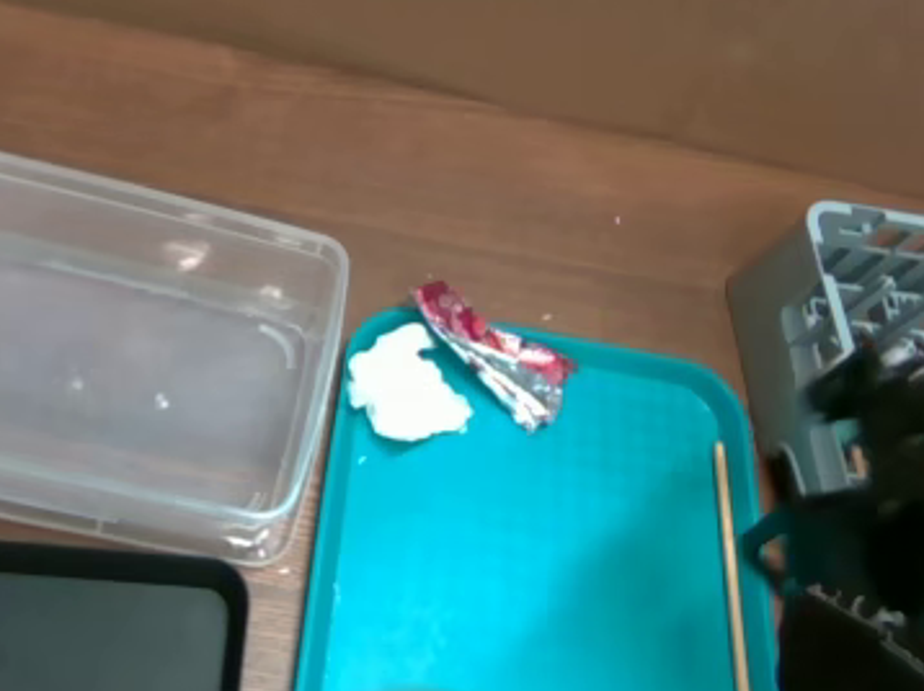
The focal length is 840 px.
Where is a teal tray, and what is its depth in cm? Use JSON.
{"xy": [517, 635], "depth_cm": 52.6}
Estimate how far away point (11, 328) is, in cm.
55.8
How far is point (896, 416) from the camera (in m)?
0.355
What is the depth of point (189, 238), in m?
0.536
